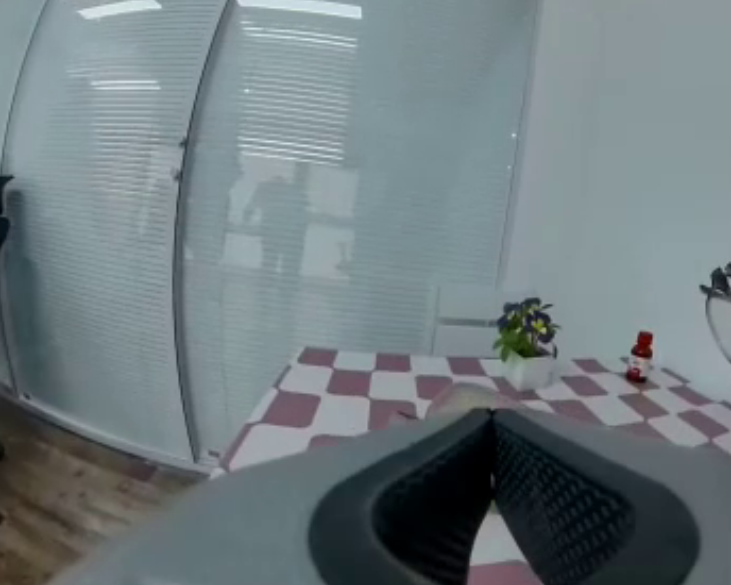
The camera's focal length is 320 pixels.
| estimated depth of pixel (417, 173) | 0.954 m. |
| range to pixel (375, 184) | 0.975 m. |
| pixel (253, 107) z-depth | 0.964 m. |
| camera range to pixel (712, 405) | 0.337 m. |
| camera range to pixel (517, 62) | 0.835 m. |
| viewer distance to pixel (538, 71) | 0.811 m. |
